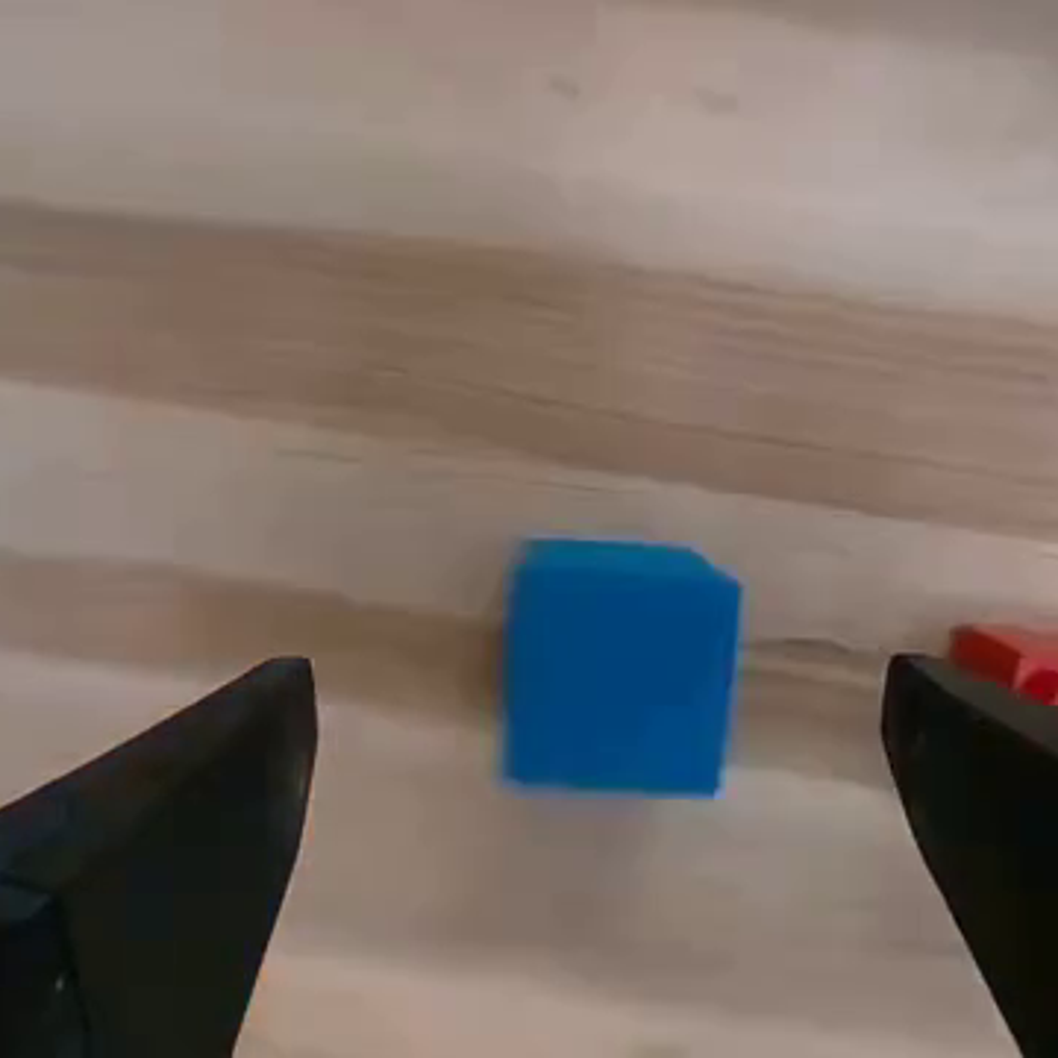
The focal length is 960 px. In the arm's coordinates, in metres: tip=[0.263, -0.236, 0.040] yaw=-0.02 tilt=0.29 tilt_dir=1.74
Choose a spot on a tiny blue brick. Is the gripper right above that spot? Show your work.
Tiny blue brick: pixel (624, 606)
Going straight down, the gripper lands at: (610, 661)
Error right in the image ≈ 0.002 m
Error up in the image ≈ 0.008 m
Image right, in the arm's axes = (cos(yaw), sin(yaw)) = (cos(-0.02), sin(-0.02)) = (1.000, -0.020)
Image up, in the arm's axes = (-sin(yaw), cos(yaw)) = (0.020, 1.000)
Move = error right * image right + error up * image up = 0.002 * (1.000, -0.020) + 0.008 * (0.020, 1.000) = (0.002, 0.008) m
New position = tip + move = (0.263, -0.236) + (0.002, 0.008) = (0.265, -0.228) m
Distance to move = sqrt(0.002^2 + 0.008^2) = 0.008 m
Lined up (within 0.02 m)? 0.008 < 0.02, so yes
